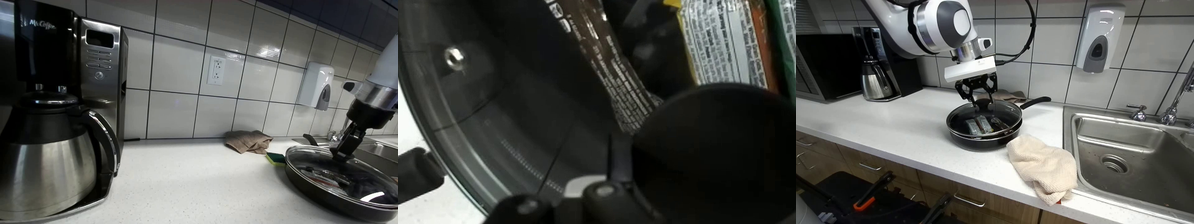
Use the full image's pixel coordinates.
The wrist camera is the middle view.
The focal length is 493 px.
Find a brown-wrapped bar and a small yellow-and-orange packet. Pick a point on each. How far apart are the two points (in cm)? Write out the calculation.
Brown-wrapped bar: pixel (590, 16), depth ≈ 24.5 cm
Small yellow-and-orange packet: pixel (721, 29), depth ≈ 23.4 cm
Gap in the image plane ≈ 6.4 cm
Depth gap = 24.5 - 23.4 = 1.1 cm
Distance = sqrt(gap in the image plane^2 + depth gap^2) = sqrt(6.4^2 + 1.1^2) = 6.5 cm
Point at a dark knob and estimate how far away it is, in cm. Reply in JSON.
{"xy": [725, 158], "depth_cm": 15.5}
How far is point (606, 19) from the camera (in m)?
0.247
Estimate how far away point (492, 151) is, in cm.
27.9
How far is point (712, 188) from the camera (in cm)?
15.7
